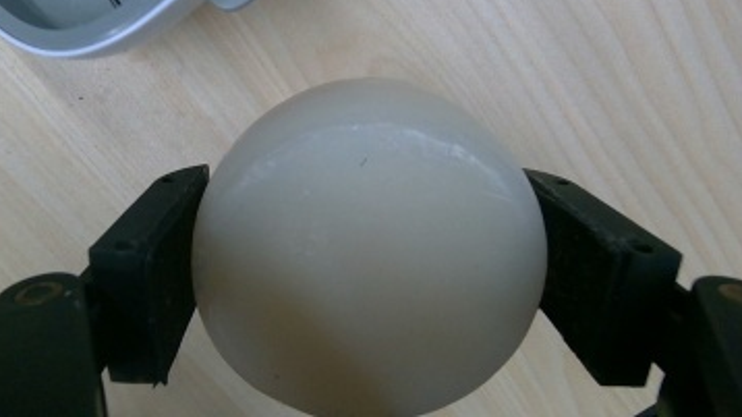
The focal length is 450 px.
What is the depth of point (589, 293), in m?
0.073
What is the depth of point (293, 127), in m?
0.073
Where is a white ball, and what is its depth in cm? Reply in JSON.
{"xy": [372, 243], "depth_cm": 7.4}
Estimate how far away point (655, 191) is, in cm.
20.4
